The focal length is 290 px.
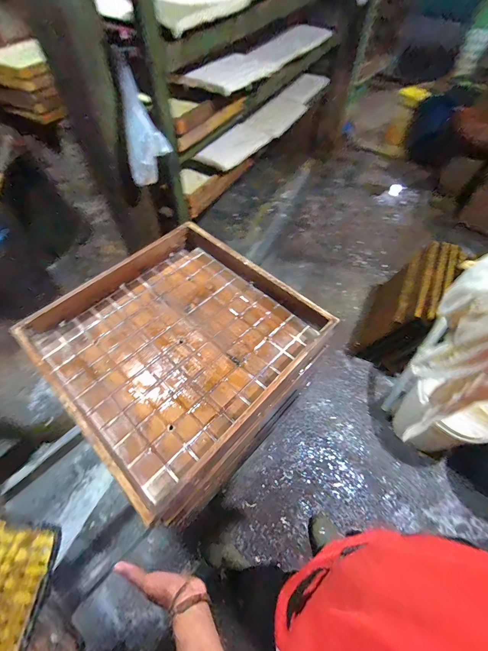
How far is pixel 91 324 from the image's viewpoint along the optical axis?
0.776 meters

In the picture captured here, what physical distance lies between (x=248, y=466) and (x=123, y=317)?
0.943 metres

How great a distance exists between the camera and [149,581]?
441 mm

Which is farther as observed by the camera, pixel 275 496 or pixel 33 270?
pixel 33 270

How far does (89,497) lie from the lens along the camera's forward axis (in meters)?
1.440

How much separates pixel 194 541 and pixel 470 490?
1242mm

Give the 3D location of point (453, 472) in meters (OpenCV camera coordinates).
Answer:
(0.990, 0.695, 1.376)

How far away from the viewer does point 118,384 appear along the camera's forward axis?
26.63 inches

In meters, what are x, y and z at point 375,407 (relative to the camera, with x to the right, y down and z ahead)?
(0.707, 0.437, 1.557)

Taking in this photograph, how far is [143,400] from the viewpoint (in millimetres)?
657

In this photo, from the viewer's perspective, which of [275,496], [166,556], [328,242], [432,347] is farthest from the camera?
[328,242]

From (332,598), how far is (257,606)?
3.429ft

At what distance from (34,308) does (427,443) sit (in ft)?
8.396

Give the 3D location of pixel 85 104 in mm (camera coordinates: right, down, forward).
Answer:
(-612, -853, 1120)

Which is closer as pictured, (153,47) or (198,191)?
(153,47)

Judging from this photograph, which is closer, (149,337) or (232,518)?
(149,337)

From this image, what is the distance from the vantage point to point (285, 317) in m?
0.785

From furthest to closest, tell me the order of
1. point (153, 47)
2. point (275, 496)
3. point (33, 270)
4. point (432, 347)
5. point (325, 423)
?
point (33, 270), point (325, 423), point (275, 496), point (153, 47), point (432, 347)

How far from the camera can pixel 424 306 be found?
132.0cm

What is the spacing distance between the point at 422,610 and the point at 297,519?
1153mm

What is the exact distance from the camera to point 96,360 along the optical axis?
718 millimetres

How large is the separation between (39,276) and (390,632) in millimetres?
2439

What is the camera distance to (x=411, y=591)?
10.98 inches
